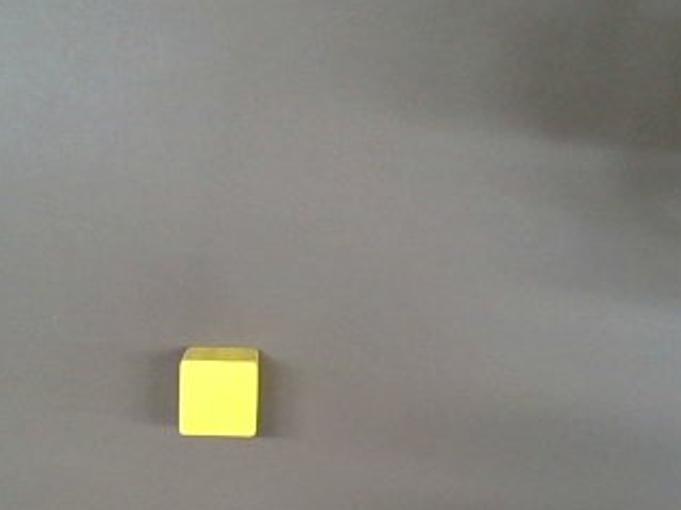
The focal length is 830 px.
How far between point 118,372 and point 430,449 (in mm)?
224

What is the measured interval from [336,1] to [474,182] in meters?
0.150

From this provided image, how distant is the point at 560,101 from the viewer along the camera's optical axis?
1.870 feet

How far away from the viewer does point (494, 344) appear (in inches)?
22.76

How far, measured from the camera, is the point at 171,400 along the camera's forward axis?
1.843 ft

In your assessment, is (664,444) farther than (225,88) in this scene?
Yes

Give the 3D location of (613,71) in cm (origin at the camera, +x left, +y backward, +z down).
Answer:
(-17.9, -57.2, -12.0)

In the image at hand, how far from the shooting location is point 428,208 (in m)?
0.568

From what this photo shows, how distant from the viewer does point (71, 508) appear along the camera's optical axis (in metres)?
0.561

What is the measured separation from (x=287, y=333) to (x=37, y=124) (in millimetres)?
218

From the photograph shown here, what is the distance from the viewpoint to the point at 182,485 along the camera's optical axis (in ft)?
1.860

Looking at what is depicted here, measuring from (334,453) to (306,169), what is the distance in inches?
7.78

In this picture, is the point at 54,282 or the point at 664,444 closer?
the point at 54,282

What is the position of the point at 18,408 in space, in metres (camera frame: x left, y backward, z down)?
(0.225, -0.553, 0.107)

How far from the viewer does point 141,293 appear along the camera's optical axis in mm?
555

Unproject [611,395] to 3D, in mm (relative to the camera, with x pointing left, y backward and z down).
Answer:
(-188, -588, 99)

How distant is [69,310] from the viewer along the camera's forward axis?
55.2cm

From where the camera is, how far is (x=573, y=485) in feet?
1.935

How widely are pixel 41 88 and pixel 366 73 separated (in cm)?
21.5

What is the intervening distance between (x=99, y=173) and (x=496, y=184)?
26.6 cm
